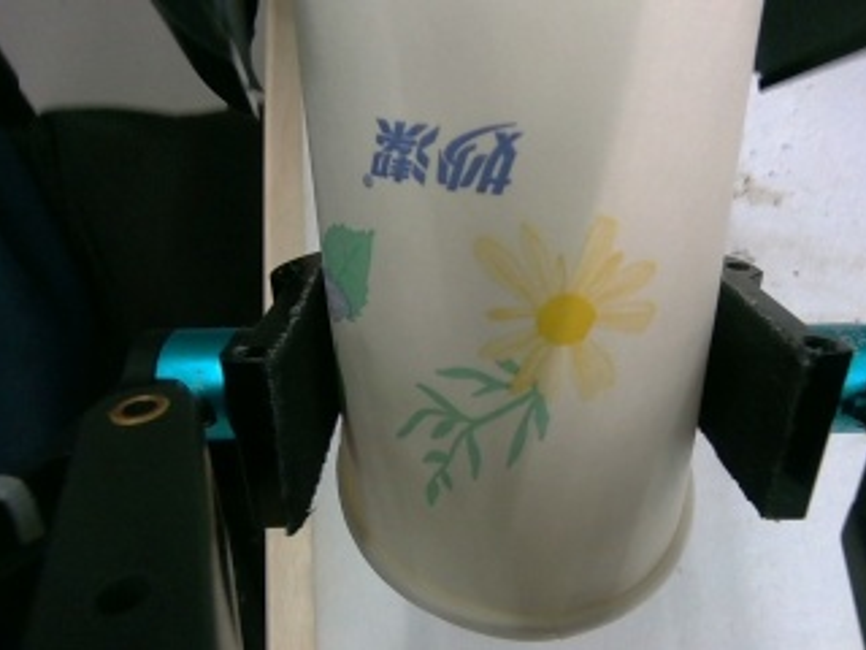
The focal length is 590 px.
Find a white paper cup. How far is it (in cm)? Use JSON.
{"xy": [523, 123], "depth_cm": 6.5}
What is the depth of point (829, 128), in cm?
24.7
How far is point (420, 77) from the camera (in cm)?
6.5
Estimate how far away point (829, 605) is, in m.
0.181
